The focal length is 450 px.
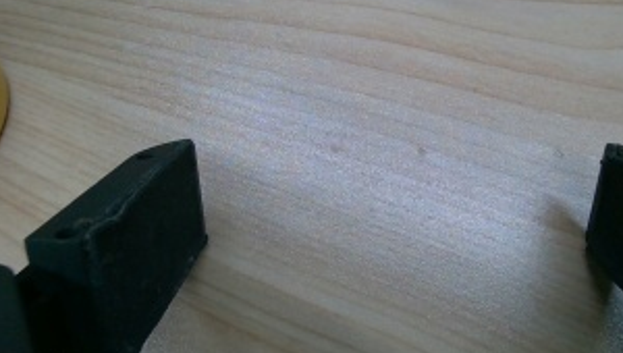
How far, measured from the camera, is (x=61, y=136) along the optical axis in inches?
4.59

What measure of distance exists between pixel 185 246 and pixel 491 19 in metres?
0.099

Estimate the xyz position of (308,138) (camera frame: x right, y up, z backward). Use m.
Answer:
(0.000, 0.009, -0.110)

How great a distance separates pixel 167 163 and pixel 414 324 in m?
0.057

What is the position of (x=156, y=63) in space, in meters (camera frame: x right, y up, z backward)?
(-0.041, 0.030, -0.123)

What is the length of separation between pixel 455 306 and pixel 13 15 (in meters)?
0.142

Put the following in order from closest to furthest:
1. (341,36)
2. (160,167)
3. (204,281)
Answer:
(160,167)
(204,281)
(341,36)

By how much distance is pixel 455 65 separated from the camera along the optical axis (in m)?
0.115

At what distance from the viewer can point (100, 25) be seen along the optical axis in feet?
0.427

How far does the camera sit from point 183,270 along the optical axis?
0.280ft

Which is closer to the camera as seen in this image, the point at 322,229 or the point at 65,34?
the point at 322,229

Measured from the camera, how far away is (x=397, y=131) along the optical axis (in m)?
0.109

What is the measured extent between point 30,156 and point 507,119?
0.117m

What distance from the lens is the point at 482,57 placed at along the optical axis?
11.5cm

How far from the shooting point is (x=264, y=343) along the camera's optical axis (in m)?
0.093

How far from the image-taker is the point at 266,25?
12.5 centimetres

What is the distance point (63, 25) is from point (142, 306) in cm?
9.6

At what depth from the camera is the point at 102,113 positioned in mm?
118

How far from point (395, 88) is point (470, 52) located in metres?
0.024

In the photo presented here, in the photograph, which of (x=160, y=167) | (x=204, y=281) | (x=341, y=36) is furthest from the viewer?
(x=341, y=36)

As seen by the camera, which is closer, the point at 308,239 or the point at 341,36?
the point at 308,239

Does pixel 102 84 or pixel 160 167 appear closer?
pixel 160 167

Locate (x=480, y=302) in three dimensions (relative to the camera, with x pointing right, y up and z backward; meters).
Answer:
(0.035, -0.026, -0.092)
